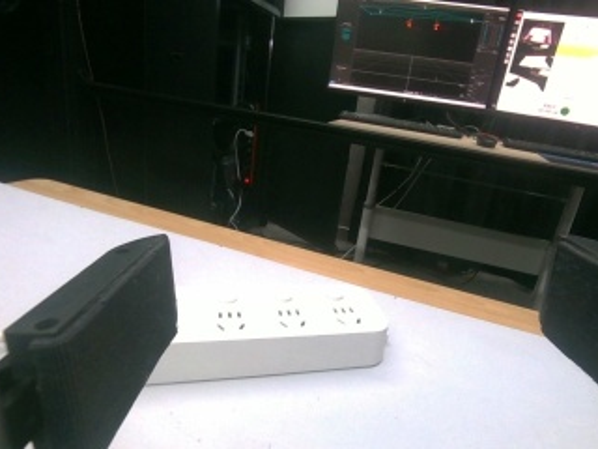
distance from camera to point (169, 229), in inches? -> About 21.4 inches.
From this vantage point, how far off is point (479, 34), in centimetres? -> About 151.2 centimetres.
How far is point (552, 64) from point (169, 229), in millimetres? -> About 1540 millimetres.
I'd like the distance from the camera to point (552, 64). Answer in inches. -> About 57.0 inches.
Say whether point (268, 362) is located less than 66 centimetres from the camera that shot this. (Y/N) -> Y.
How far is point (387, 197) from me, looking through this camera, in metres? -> About 2.144 metres.
